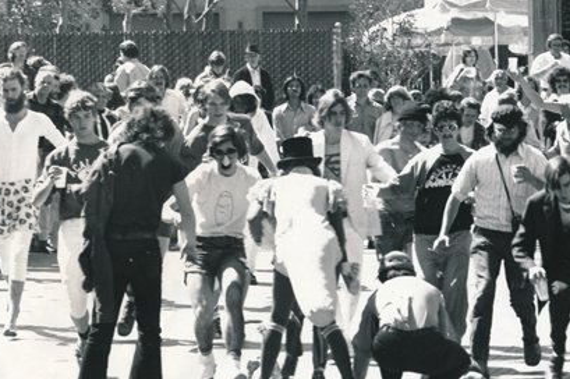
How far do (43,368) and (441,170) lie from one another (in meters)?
2.89

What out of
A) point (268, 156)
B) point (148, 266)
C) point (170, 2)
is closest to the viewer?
point (148, 266)

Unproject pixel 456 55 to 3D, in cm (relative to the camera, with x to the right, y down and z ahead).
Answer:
(282, -221, 3301)

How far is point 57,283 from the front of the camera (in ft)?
60.1

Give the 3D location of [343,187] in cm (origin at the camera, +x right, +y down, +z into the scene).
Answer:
(37, -1, 1282)

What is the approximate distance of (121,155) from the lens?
11.2 m

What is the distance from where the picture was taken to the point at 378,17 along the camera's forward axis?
3957cm

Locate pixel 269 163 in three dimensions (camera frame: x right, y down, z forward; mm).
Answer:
(-112, -189, 14724)

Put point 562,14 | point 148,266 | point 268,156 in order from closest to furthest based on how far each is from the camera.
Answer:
point 148,266
point 268,156
point 562,14

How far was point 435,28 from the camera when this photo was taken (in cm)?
3279

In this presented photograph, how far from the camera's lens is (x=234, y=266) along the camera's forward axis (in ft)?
40.6

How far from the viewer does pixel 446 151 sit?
1305cm

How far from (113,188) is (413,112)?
128 inches

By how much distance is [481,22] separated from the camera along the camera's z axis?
3283 centimetres

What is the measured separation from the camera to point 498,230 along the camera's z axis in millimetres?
12706

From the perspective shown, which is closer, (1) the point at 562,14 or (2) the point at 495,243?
(2) the point at 495,243

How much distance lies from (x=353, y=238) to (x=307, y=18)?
152 ft

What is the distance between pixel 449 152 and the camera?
13.0 m

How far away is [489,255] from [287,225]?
5.82ft

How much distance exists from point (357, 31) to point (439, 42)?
2.18m

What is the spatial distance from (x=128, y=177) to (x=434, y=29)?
22.1m

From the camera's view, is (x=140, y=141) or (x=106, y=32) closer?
(x=140, y=141)

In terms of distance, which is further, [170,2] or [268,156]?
[170,2]
